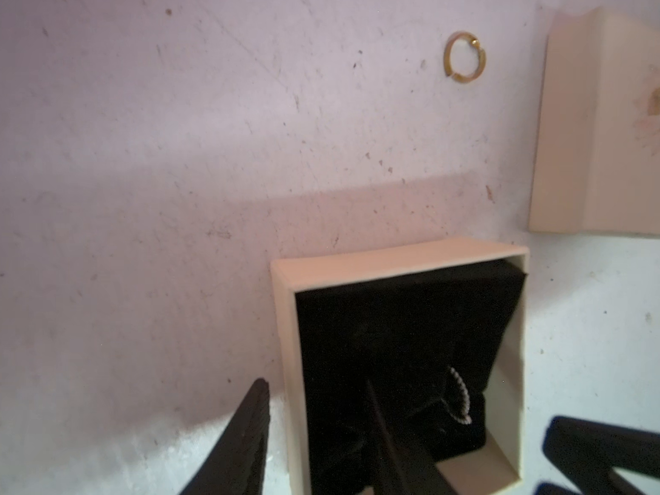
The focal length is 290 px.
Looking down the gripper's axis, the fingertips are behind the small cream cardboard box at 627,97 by 2.8 in.
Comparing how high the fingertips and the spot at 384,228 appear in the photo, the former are lower.
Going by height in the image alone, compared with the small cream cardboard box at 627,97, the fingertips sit lower.
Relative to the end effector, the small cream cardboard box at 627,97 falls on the right.
